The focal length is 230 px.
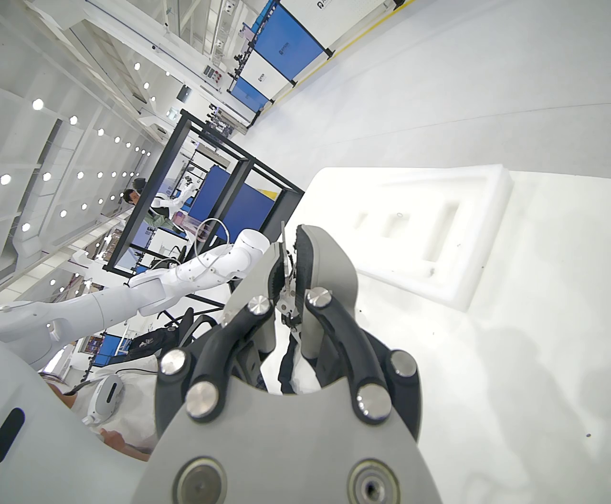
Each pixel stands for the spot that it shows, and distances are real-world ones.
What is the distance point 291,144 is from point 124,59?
4215 mm

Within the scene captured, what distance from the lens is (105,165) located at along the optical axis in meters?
5.386

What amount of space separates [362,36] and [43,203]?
6.433 m

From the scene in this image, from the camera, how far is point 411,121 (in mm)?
1464

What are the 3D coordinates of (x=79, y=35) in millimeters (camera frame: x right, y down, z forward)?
(-3493, -3362, 3245)

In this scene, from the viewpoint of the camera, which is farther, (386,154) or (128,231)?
(386,154)

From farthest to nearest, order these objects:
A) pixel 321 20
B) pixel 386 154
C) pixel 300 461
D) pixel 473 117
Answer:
pixel 321 20, pixel 386 154, pixel 473 117, pixel 300 461

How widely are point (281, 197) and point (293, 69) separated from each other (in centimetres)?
426.0

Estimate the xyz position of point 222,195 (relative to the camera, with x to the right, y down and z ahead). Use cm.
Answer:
(-45.5, -28.4, 140.3)

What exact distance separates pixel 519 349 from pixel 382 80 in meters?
2.472

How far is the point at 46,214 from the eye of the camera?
14.380 feet

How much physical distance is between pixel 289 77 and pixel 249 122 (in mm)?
1465

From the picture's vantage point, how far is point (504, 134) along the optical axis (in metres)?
0.933

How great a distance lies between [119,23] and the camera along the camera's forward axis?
121.38 inches

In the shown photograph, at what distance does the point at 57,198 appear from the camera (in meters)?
4.538

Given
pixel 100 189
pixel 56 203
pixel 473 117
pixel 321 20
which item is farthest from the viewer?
pixel 100 189

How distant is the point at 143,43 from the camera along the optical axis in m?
3.574

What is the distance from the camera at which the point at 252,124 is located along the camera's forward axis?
5787 mm

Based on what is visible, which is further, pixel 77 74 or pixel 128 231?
pixel 77 74

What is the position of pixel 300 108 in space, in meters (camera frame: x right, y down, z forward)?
(0.079, -2.243, 3.764)

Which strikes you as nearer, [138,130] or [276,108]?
[276,108]

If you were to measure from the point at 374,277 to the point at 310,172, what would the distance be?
6.666 feet

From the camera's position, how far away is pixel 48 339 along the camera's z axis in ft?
1.343
